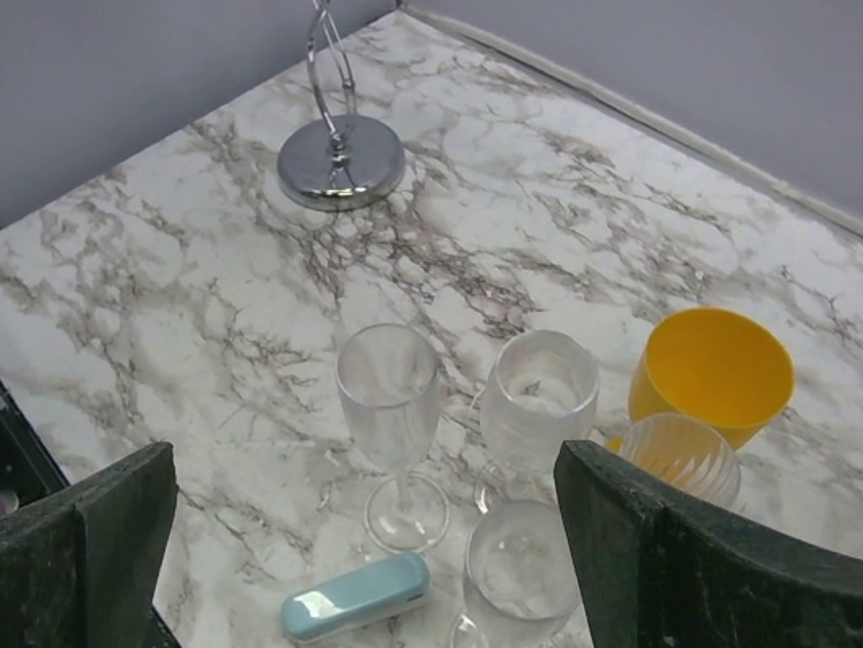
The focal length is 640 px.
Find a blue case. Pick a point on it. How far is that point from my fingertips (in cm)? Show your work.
Where the fingertips would meet: at (366, 452), depth ≈ 14.9 cm
Blue case: at (372, 593), depth ≈ 42.6 cm
Forward = object depth - fingertip depth = 42.6 - 14.9 = 27.7 cm
Right of the fingertips ≈ -0.9 cm
Down from the fingertips ≈ 12.9 cm
Total distance = √(forward² + right² + down²) = √(27.7² + (-0.9)² + 12.9²) = 30.6 cm
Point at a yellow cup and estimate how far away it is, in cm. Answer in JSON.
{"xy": [711, 366], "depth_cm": 40.0}
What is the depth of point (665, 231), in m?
0.649
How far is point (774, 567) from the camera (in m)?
0.074
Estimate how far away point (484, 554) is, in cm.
28.9
